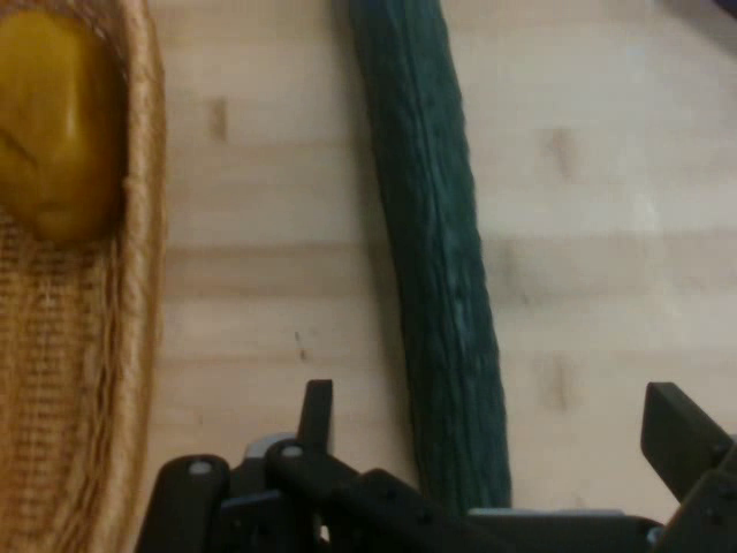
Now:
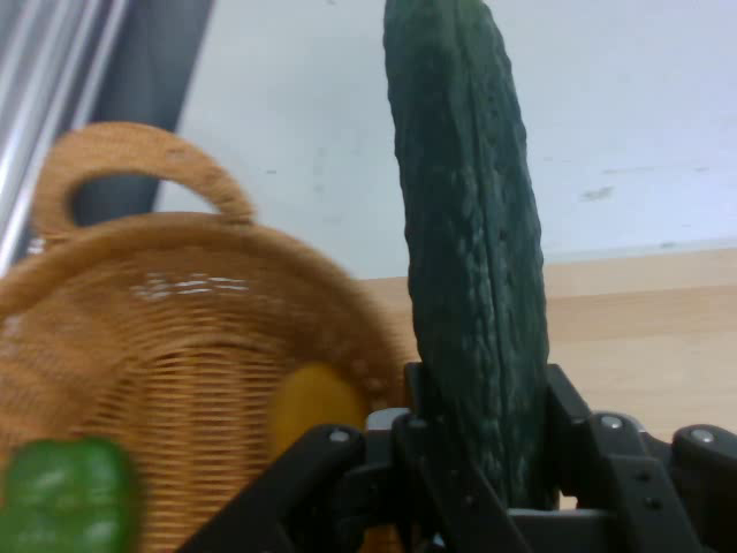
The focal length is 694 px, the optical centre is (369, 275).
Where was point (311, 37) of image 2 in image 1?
out of view
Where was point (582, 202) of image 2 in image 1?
out of view
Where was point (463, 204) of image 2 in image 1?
moved
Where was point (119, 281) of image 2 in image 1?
out of view
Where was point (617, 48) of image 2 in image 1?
out of view
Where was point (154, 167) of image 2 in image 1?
out of view
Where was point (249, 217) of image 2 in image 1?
out of view
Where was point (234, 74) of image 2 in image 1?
out of view
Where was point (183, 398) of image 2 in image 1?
out of view
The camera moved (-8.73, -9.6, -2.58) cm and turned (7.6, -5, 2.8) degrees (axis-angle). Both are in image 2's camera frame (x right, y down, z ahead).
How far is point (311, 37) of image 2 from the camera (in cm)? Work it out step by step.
In image 1: out of view, so can't triangulate
Estimated depth: about 45.8 cm
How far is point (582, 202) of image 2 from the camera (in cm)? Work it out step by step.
In image 1: out of view, so can't triangulate
Estimated depth: about 38.5 cm
